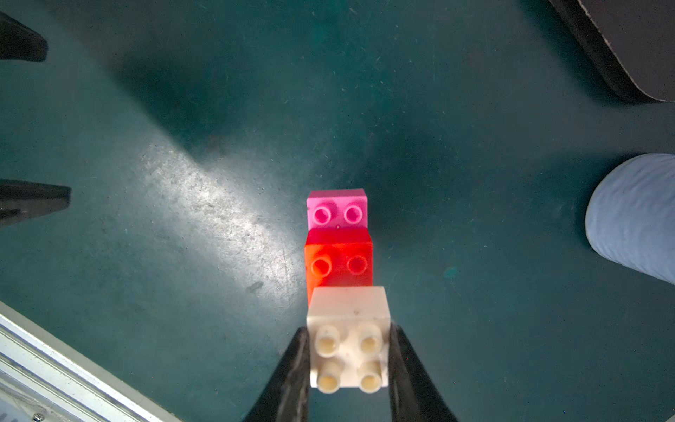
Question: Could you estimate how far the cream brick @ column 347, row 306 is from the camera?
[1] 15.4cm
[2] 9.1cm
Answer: [2]

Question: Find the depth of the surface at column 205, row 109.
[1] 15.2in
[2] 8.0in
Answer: [2]

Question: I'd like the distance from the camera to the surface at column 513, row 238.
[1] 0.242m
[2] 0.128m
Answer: [1]

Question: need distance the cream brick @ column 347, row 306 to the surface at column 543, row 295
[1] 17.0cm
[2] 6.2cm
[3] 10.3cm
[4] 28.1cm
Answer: [4]

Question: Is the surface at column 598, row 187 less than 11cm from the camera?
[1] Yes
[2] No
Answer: [2]

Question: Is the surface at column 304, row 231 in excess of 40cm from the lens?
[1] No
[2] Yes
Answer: [1]

